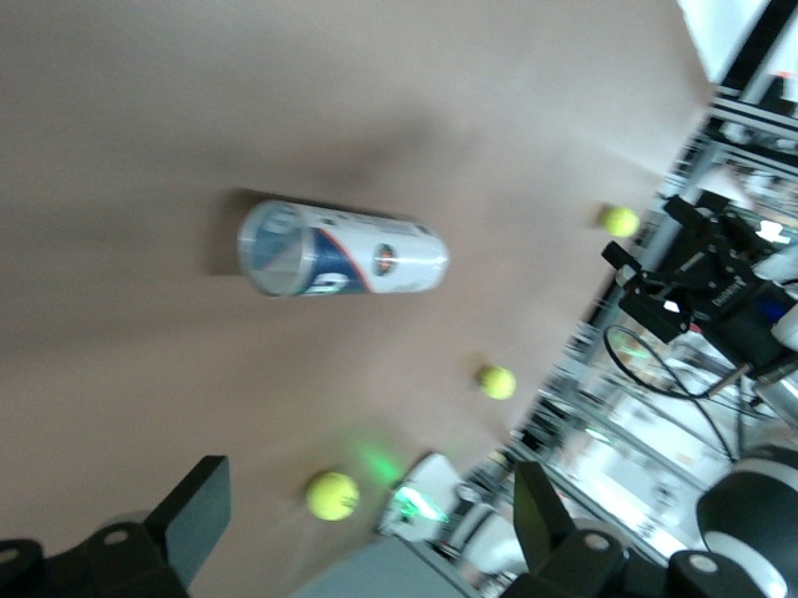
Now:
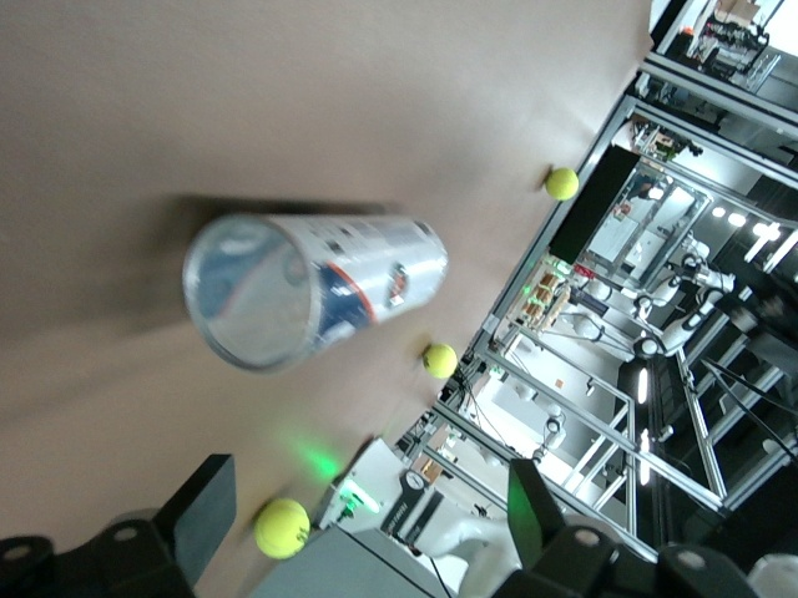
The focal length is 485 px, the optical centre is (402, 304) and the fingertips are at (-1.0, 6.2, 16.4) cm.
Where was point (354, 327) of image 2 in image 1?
[346, 284]
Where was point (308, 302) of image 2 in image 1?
[300, 251]
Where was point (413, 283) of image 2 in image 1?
[404, 266]
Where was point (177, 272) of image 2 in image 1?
[235, 234]
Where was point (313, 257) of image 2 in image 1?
[309, 224]
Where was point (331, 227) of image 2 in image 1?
[332, 213]
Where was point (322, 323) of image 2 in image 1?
[314, 270]
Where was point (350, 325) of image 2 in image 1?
[342, 280]
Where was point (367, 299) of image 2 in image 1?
[355, 264]
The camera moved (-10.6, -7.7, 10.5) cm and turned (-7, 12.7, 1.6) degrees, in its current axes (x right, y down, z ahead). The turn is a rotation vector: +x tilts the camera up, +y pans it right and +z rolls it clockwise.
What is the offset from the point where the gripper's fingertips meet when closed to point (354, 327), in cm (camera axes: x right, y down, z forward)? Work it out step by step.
Same point in image 1: (346, 284)
Lens distortion: small
With the camera's turn undone = (346, 284) rotated by (7, -12.7, -1.6) degrees = (229, 224)
Parallax in x = 229 - 354 = -125 px
Pixels from centre = 229 - 402 = -173 px
Depth = (focal length * move right - pixels from centre * move ahead) / parallax = (485 * (-10.6) - (-173) * 10.5) / (-125) = (-5141 - (-1816.5)) / (-125) = -3324.5 / (-125) = 26.6 cm
Right of the camera = (x - centre x) * depth / focal length = (354 - 402) * 26.6 / 485 = -2.6 cm
Down from the camera = (y - centre y) * depth / focal length = (327 - 304) * 26.6 / 485 = 1.3 cm
From the fingertips = (right, down, depth) - fingertips = (-2.6, 1.3, 26.6) - (-1.0, 6.2, 16.4) = (-1.6, -4.9, 10.2) cm
Between the fingers? no
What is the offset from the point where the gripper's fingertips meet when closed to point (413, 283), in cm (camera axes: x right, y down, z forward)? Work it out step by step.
Same point in image 1: (404, 266)
Lens distortion: small
With the camera's turn undone = (404, 266) rotated by (7, -12.7, -1.6) degrees = (292, 205)
Parallax in x = 292 - 413 = -121 px
Pixels from centre = 292 - 402 = -110 px
Depth = (focal length * move right - pixels from centre * move ahead) / parallax = (485 * (-10.6) - (-110) * 10.5) / (-121) = (-5141 - (-1155)) / (-121) = -3986 / (-121) = 32.9 cm
Right of the camera = (x - centre x) * depth / focal length = (413 - 402) * 32.9 / 485 = 0.7 cm
Down from the camera = (y - centre y) * depth / focal length = (283 - 304) * 32.9 / 485 = -1.4 cm
From the fingertips = (right, down, depth) - fingertips = (0.7, -1.4, 32.9) - (-1.0, 6.2, 16.4) = (1.7, -7.6, 16.5) cm
Between the fingers? no
